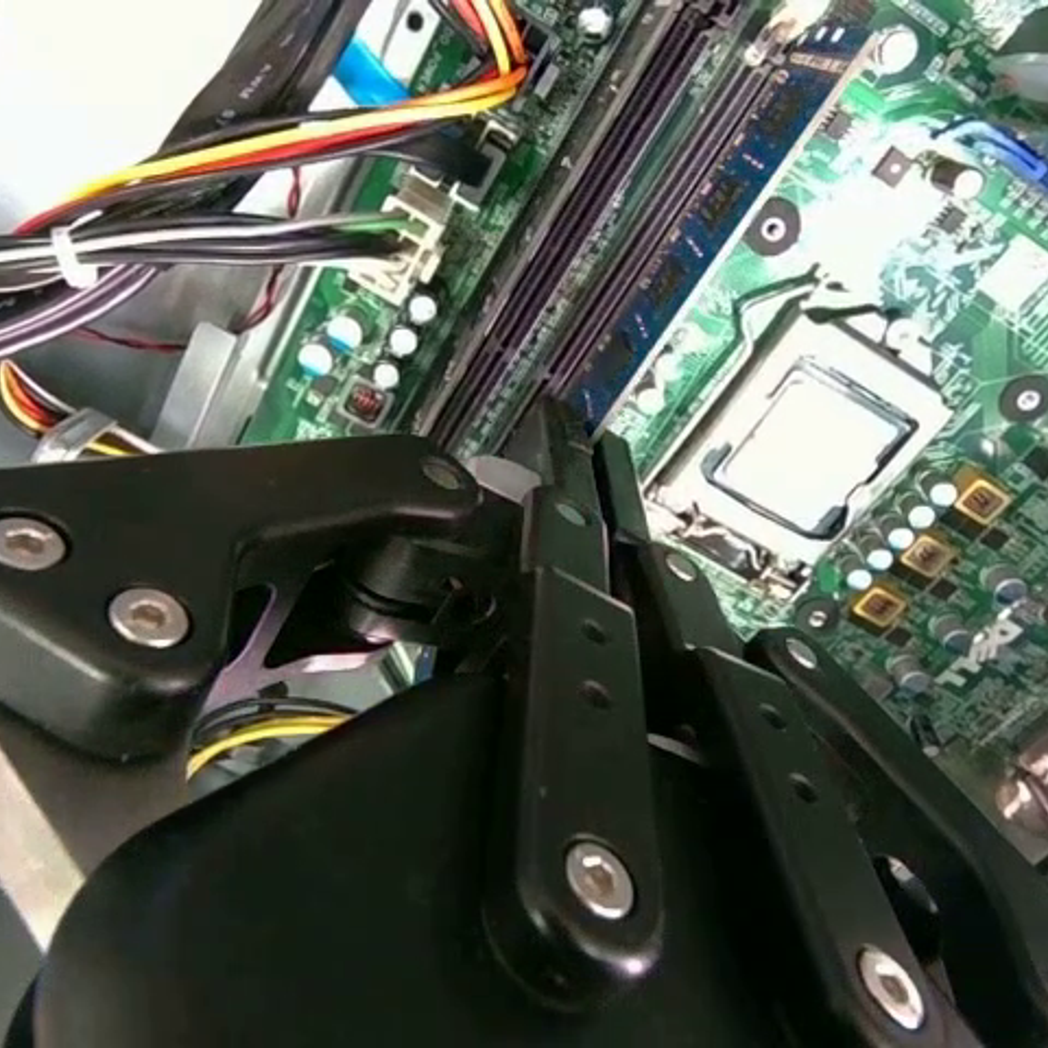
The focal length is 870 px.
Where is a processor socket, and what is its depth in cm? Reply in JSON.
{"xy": [824, 415], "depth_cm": 20.0}
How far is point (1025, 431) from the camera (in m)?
0.20
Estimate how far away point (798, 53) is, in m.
0.16
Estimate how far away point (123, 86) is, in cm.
19.3
